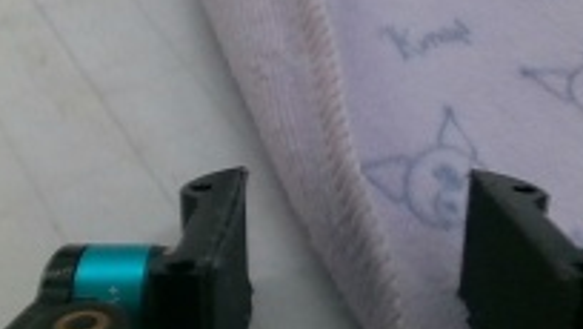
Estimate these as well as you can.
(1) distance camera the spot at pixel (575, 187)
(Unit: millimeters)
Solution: 123 mm.
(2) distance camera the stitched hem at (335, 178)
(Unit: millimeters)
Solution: 100 mm.
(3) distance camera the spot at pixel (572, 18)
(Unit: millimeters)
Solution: 169 mm.
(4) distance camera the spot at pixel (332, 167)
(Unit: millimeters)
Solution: 101 mm.
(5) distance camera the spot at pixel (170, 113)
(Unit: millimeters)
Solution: 131 mm.
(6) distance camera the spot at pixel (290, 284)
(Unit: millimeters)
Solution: 102 mm.
